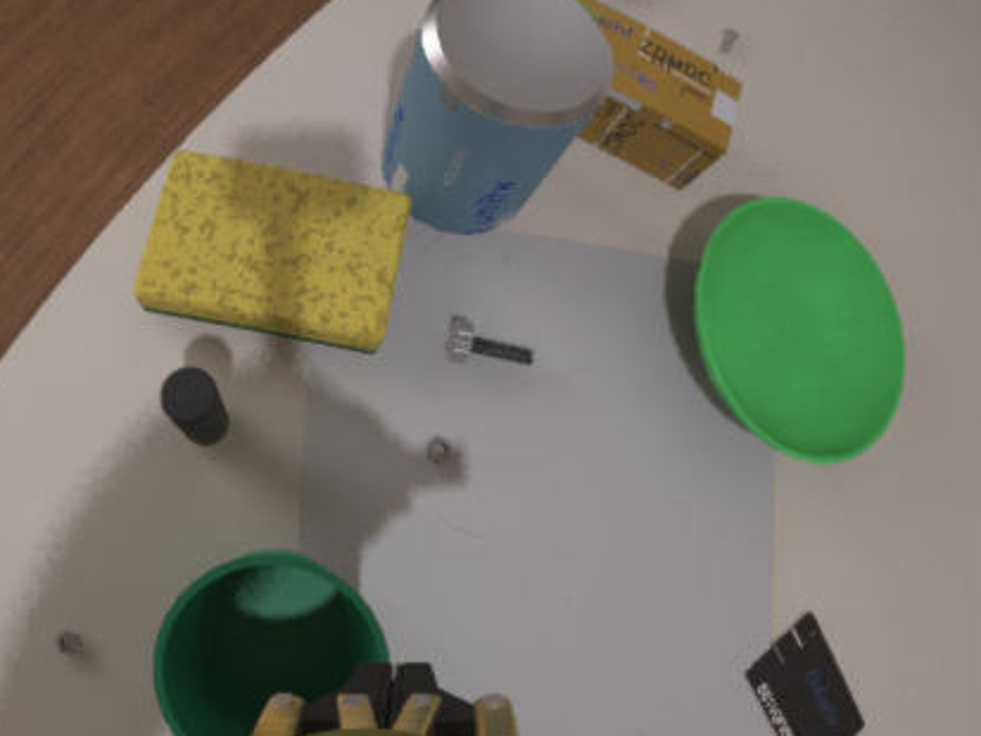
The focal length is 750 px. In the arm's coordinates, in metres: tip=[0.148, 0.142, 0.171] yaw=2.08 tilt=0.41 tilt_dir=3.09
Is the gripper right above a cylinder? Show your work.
Cylinder: at (195, 404)
Spot straight below the gripper: (346, 630)
Offset right in the picture ≈ -0.057 m
Offset up in the picture ≈ 0.086 m
Picture right, in the arm's axes = (cos(yaw), sin(yaw)) = (cos(2.08), sin(2.08)) = (-0.487, 0.873)
Picture up, in the arm's axes = (-sin(yaw), cos(yaw)) = (-0.873, -0.487)
Move = offset right × picture right + offset up × picture up = -0.057 × (-0.487, 0.873) + 0.086 × (-0.873, -0.487) = (-0.047, -0.092) m
New position = tip + move = (0.148, 0.142) + (-0.047, -0.092) = (0.101, 0.050) m
Length of the move = √((-0.047)² + (-0.092)²) = 0.103 m
Lined up (within 0.02 m)? 0.103 ≥ 0.02, so no
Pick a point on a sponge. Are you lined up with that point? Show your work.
Sponge: at (274, 252)
Spot straight below the gripper: (346, 630)
Offset right in the picture ≈ -0.031 m
Offset up in the picture ≈ 0.157 m
Picture right, in the arm's axes = (cos(yaw), sin(yaw)) = (cos(2.08), sin(2.08)) = (-0.487, 0.873)
Picture up, in the arm's axes = (-sin(yaw), cos(yaw)) = (-0.873, -0.487)
Move = offset right × picture right + offset up × picture up = -0.031 × (-0.487, 0.873) + 0.157 × (-0.873, -0.487) = (-0.122, -0.104) m
New position = tip + move = (0.148, 0.142) + (-0.122, -0.104) = (0.026, 0.038) m
Length of the move = √((-0.122)² + (-0.104)²) = 0.160 m
Lined up (within 0.02 m)? 0.160 ≥ 0.02, so no
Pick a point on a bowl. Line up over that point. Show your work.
Bowl: at (799, 331)
Spot straight below the gripper: (346, 630)
Offset right in the picture ≈ 0.246 m
Offset up in the picture ≈ 0.145 m
Picture right, in the arm's axes = (cos(yaw), sin(yaw)) = (cos(2.08), sin(2.08)) = (-0.487, 0.873)
Picture up, in the arm's axes = (-sin(yaw), cos(yaw)) = (-0.873, -0.487)
Move = offset right × picture right + offset up × picture up = 0.246 × (-0.487, 0.873) + 0.145 × (-0.873, -0.487) = (-0.246, 0.144) m
New position = tip + move = (0.148, 0.142) + (-0.246, 0.144) = (-0.098, 0.286) m
Length of the move = √((-0.246)² + 0.144²) = 0.285 m
Lined up already (within 0.02 m)? 0.285 ≥ 0.02, so no
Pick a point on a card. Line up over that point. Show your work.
Card: at (806, 699)
Spot straight below the gripper: (346, 630)
Offset right in the picture ≈ 0.243 m
Offset up in the picture ≈ -0.057 m
Picture right, in the arm's axes = (cos(yaw), sin(yaw)) = (cos(2.08), sin(2.08)) = (-0.487, 0.873)
Picture up, in the arm's axes = (-sin(yaw), cos(yaw)) = (-0.873, -0.487)
Move = offset right × picture right + offset up × picture up = 0.243 × (-0.487, 0.873) + (-0.057) × (-0.873, -0.487) = (-0.069, 0.240) m
New position = tip + move = (0.148, 0.142) + (-0.069, 0.240) = (0.079, 0.382) m
Length of the move = √((-0.069)² + 0.240²) = 0.250 m
Lined up already (within 0.02 m)? 0.250 ≥ 0.02, so no
